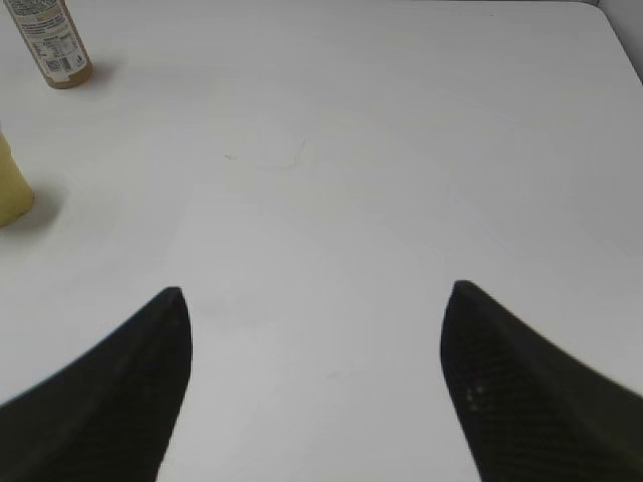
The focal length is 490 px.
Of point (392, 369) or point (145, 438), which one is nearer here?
point (145, 438)

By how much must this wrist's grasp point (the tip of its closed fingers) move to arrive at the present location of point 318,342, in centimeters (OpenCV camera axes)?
(-0.2, 5.8, 22.2)

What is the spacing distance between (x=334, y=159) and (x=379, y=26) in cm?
21.6

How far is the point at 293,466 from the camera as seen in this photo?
0.297 meters

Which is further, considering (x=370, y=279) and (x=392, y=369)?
(x=370, y=279)

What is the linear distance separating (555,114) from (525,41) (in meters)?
0.119

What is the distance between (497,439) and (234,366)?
26.4 cm

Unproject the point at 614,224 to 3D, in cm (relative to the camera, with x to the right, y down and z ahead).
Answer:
(23.2, 0.2, 39.7)

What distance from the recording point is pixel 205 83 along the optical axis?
1.699 feet

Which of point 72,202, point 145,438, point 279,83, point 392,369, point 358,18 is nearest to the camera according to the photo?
point 145,438

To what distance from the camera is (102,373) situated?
8.0 centimetres

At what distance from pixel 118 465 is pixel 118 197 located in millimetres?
383

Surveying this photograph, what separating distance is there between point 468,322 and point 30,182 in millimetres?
448

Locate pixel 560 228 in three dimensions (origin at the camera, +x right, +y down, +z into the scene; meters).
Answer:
(0.188, 0.005, 0.395)

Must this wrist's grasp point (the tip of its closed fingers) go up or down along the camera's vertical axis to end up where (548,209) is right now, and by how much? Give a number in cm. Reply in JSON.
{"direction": "up", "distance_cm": 3.6}

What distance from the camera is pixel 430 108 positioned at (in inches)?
19.12

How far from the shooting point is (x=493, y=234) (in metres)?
0.394

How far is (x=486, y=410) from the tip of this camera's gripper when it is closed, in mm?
42

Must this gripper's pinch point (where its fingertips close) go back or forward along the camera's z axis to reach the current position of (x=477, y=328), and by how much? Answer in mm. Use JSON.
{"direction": "back", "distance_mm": 20}

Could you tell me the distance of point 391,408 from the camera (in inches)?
12.44

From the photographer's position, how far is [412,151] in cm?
45.2

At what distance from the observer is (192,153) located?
0.458 m

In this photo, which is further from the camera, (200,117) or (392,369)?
(200,117)

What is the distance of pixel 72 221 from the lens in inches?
16.26

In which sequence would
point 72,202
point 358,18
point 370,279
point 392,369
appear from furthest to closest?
point 358,18
point 72,202
point 370,279
point 392,369

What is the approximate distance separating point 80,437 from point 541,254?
37.4cm

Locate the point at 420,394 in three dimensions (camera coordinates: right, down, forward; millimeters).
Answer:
(63, 111, 321)
